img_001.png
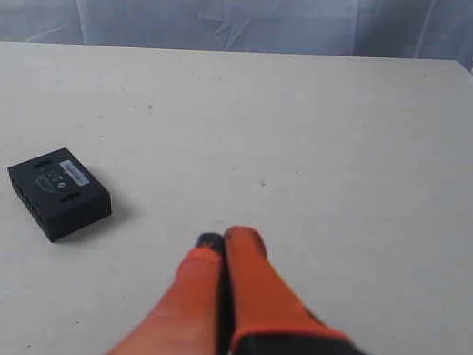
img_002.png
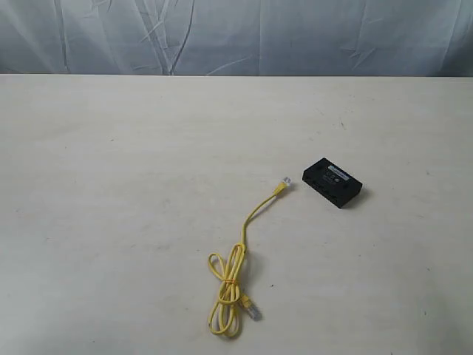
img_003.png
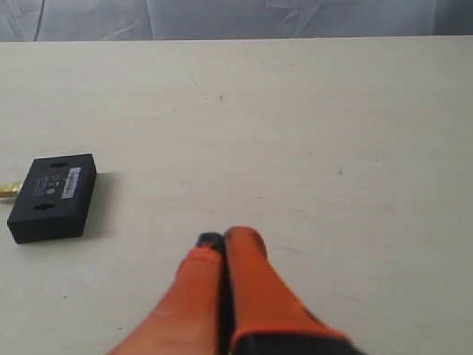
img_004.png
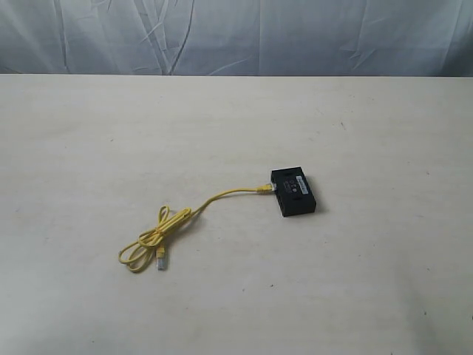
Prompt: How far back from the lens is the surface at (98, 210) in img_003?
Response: 0.393 metres

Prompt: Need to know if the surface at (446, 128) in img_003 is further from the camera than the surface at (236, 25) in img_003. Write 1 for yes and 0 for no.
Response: 0

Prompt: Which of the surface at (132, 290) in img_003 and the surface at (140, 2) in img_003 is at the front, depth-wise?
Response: The surface at (132, 290) in img_003

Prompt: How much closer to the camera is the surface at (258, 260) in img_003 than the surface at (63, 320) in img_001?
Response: 0.206 metres

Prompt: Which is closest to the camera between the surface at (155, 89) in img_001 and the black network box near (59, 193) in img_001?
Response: The black network box near (59, 193) in img_001

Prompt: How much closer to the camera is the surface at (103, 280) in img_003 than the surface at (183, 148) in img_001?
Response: 0.133 metres

